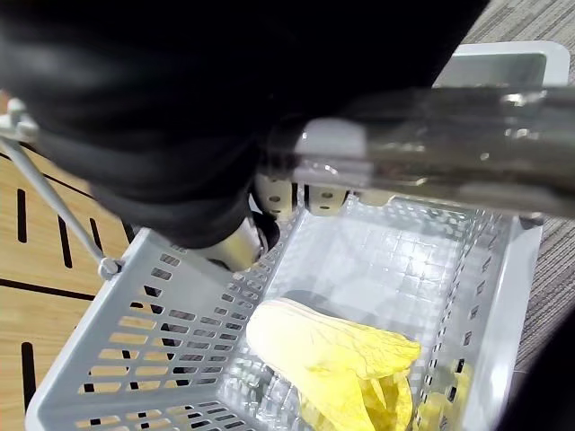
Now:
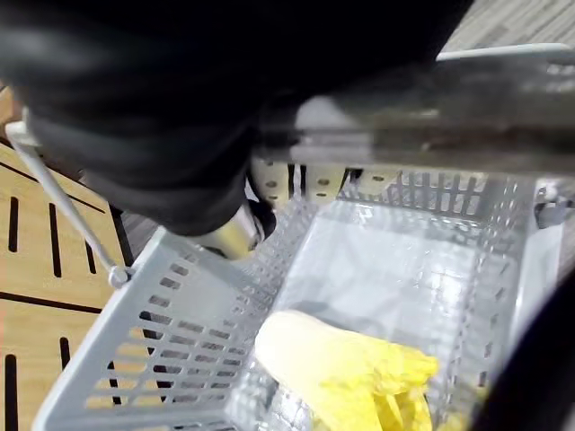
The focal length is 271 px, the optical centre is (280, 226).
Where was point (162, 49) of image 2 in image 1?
on the gripper
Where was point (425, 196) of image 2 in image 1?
hidden
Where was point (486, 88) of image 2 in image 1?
on the gripper
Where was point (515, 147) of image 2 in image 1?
on the gripper
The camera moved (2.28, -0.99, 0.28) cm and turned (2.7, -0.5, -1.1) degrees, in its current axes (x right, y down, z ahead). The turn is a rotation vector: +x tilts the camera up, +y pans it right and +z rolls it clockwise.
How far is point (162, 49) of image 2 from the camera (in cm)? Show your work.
Same point in image 1: it moves with the camera, so can't triangulate
Depth by eye ≈ 4.4 cm
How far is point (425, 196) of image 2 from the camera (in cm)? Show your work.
Same point in image 1: hidden, so can't triangulate
Depth by eye ≈ 31.0 cm
